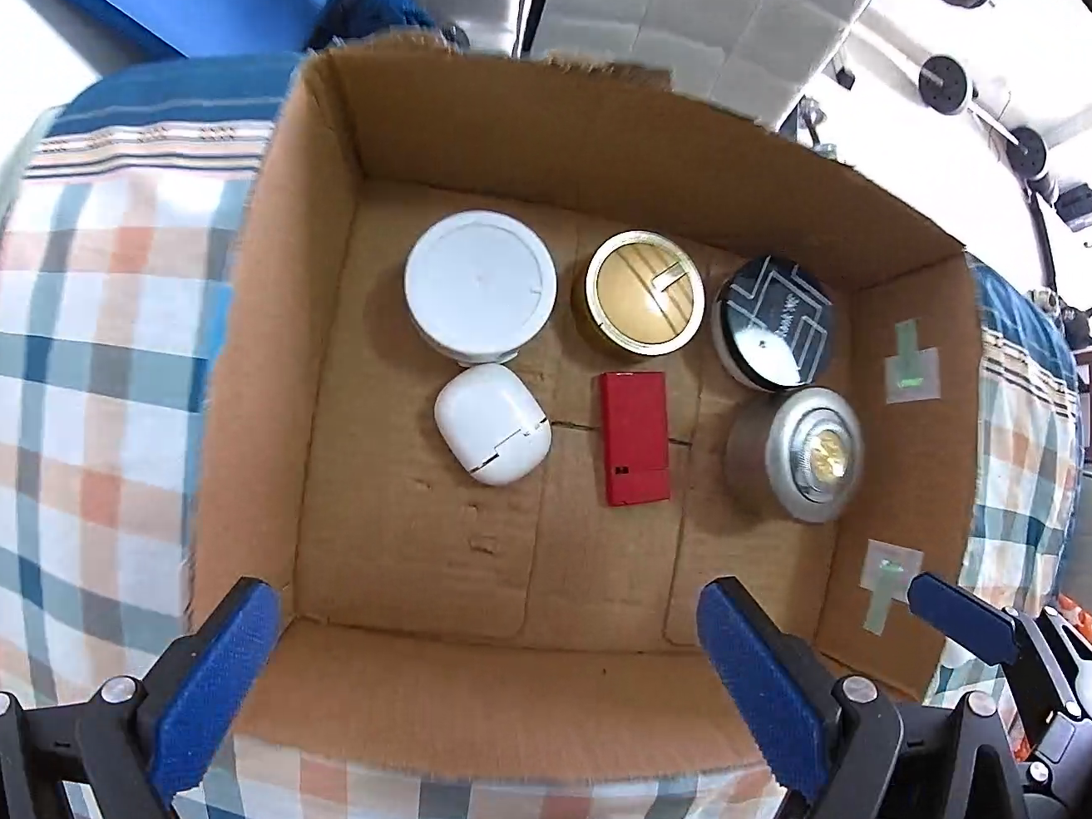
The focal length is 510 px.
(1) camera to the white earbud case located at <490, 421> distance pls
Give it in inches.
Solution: About 8.8 inches
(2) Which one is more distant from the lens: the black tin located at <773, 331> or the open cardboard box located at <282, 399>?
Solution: The black tin
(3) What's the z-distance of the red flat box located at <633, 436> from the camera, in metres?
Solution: About 0.246 metres
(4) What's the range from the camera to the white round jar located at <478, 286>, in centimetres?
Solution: About 20.8 centimetres
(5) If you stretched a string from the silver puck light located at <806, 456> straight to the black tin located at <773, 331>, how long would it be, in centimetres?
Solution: About 6.8 centimetres
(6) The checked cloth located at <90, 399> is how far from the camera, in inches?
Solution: About 9.0 inches
